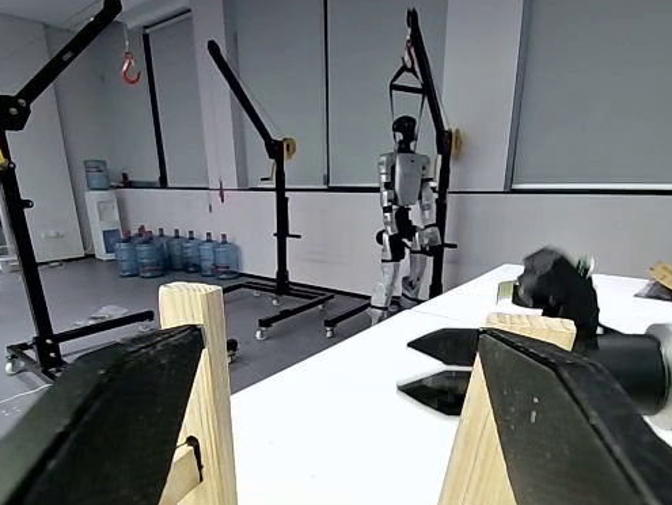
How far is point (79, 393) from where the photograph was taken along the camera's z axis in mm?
60

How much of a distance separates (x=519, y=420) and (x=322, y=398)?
1.700ft

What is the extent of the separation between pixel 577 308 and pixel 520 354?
0.194m

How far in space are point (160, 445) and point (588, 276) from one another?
0.247 meters

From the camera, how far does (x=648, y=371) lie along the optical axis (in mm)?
225

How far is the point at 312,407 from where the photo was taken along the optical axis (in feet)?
1.759

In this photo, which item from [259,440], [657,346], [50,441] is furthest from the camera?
[259,440]

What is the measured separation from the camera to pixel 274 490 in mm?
389

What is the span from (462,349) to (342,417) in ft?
0.937

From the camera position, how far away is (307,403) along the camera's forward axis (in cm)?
54.4

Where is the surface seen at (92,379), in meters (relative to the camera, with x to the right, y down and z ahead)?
(-0.038, 0.020, 0.063)

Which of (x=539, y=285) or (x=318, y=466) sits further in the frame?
(x=318, y=466)

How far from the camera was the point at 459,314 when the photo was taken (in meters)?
0.893

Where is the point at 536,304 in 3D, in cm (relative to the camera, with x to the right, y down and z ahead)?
(12.1, 3.1, 24.2)

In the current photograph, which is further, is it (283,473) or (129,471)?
(283,473)

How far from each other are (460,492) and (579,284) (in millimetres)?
143

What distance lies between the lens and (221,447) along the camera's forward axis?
18.2 centimetres

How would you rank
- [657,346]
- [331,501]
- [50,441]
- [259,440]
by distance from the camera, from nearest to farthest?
1. [50,441]
2. [657,346]
3. [331,501]
4. [259,440]

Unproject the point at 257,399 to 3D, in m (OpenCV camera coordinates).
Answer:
(-0.110, 0.206, 0.559)

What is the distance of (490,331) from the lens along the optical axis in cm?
9.3

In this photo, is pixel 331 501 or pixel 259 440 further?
pixel 259 440

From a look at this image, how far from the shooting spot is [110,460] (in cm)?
6.1
